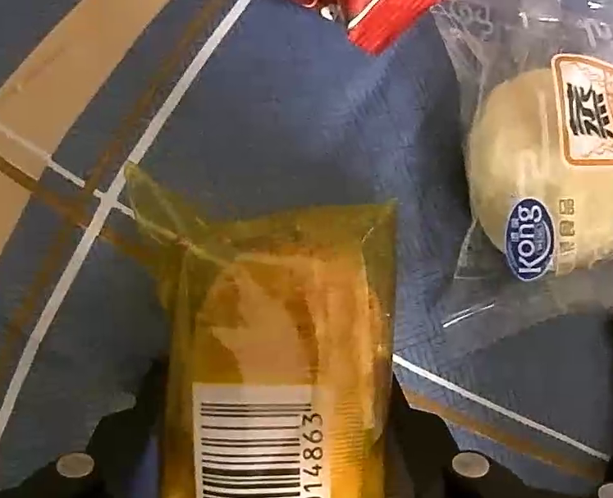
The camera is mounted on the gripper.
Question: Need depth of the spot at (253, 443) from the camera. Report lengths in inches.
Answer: 3.5 inches.

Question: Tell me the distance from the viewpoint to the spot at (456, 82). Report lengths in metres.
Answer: 0.150 metres.

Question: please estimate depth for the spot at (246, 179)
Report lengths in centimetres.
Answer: 13.3 centimetres.

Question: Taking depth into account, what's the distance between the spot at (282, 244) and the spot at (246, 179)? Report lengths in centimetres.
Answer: 3.7 centimetres.

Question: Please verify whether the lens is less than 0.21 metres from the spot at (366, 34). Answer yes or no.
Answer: Yes.

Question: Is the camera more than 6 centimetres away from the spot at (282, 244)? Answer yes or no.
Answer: Yes.

